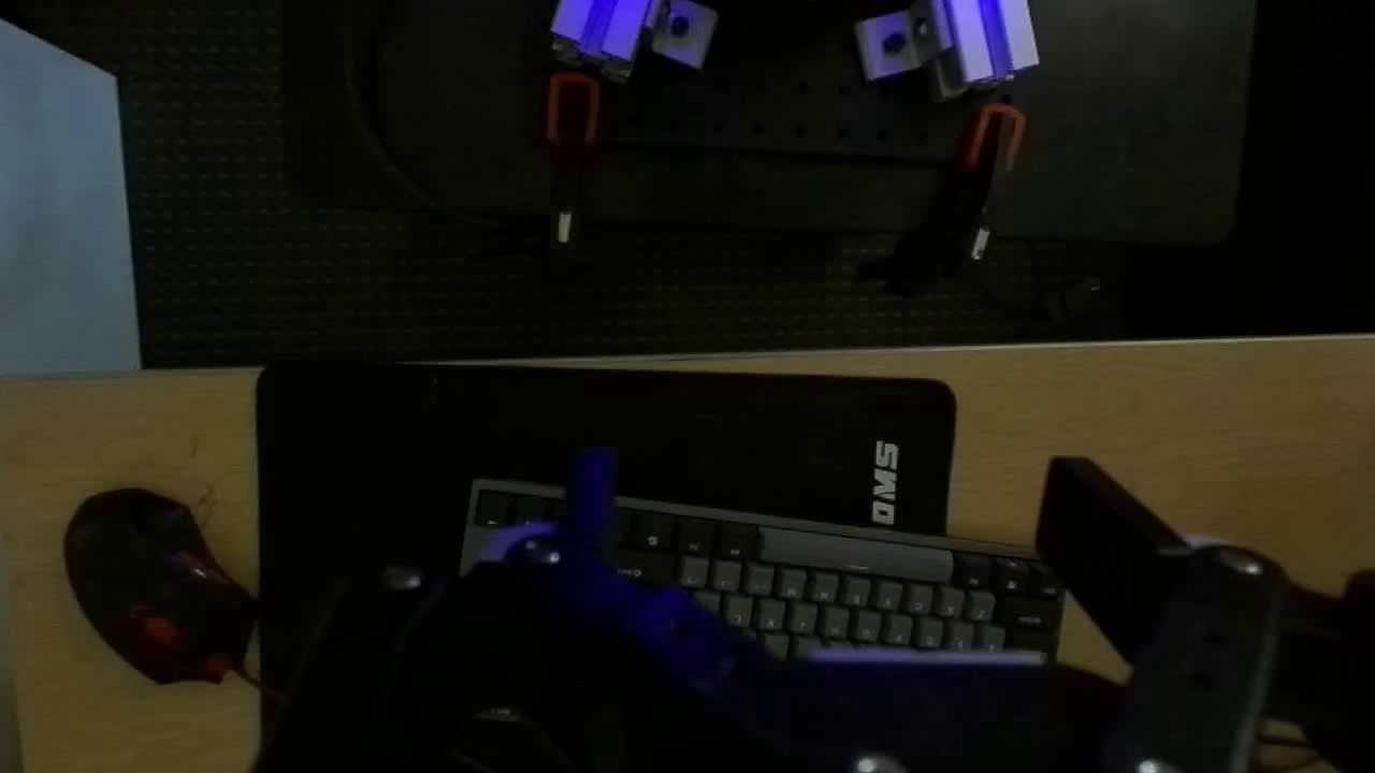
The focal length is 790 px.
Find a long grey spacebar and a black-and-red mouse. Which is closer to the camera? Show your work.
Long grey spacebar: at (857, 553), depth ≈ 45.2 cm
Black-and-red mouse: at (157, 585), depth ≈ 40.9 cm
Compare the depths: 40.9 < 45.2
Closer to the camera: black-and-red mouse
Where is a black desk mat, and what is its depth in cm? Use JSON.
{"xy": [666, 425], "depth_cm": 45.6}
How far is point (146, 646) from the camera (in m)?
0.408
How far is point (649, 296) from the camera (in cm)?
137.3
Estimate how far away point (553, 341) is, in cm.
136.1
